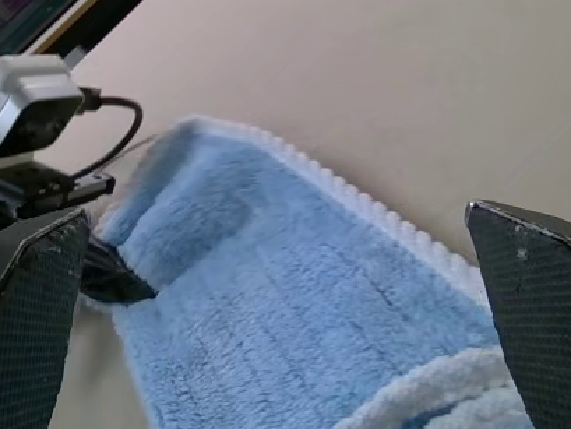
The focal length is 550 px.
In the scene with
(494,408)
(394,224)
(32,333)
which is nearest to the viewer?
(32,333)

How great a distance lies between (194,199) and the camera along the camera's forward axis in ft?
0.83

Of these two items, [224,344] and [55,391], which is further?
[224,344]

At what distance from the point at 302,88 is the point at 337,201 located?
3.89 inches

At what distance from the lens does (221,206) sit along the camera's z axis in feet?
0.79

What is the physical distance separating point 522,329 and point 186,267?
16.8 centimetres

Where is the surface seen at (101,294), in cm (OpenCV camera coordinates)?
(-8.4, 3.6, 24.6)

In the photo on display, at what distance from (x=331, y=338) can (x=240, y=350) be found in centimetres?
3.5

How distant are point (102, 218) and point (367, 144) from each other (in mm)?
156

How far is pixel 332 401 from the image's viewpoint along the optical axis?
150 millimetres

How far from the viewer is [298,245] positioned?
0.666ft

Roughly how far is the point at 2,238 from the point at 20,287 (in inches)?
0.49

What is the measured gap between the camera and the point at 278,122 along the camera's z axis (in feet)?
0.91

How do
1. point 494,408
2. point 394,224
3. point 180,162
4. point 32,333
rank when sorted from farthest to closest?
point 180,162
point 394,224
point 494,408
point 32,333

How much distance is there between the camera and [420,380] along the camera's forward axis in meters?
0.13

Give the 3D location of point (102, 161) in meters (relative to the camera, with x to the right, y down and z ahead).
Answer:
(-0.129, -0.037, 0.378)

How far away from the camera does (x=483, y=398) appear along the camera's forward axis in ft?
0.40

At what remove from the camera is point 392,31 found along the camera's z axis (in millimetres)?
263

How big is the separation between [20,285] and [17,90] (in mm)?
196

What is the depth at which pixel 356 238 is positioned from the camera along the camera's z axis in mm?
187

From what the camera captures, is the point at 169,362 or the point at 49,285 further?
the point at 169,362

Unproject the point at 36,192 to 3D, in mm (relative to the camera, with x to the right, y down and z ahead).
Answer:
(-118, -10, 251)

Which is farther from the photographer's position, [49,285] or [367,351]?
[367,351]
